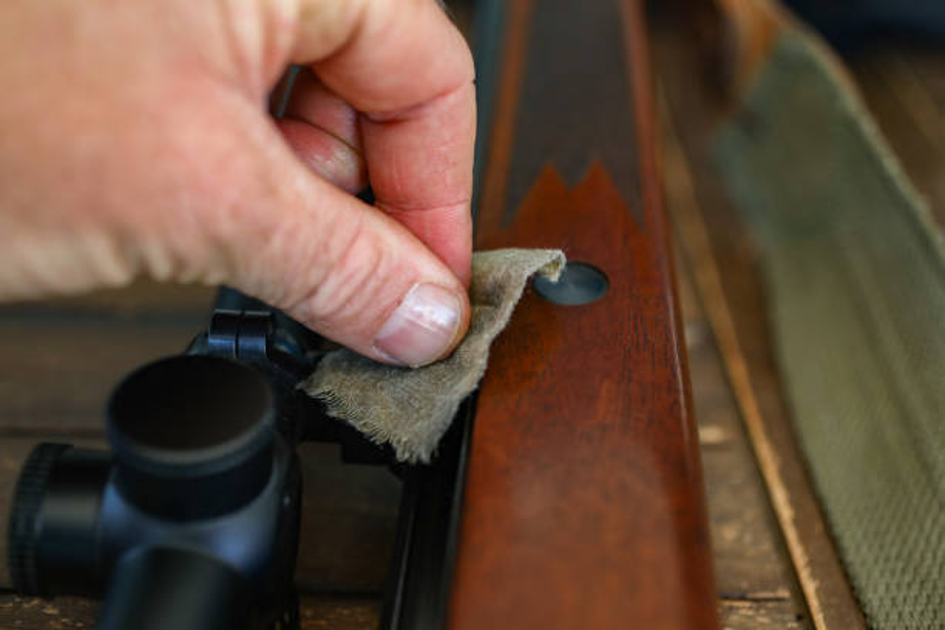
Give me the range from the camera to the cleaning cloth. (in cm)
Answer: Its depth is about 23.4cm.
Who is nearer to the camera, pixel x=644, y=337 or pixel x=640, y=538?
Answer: Pixel x=640, y=538 is in front.
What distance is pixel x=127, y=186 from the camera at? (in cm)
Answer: Roughly 18.4cm.
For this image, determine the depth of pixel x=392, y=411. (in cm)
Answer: Depth: 23.3cm.
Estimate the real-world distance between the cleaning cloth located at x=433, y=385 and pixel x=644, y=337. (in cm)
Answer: Roughly 4.1cm in a straight line.
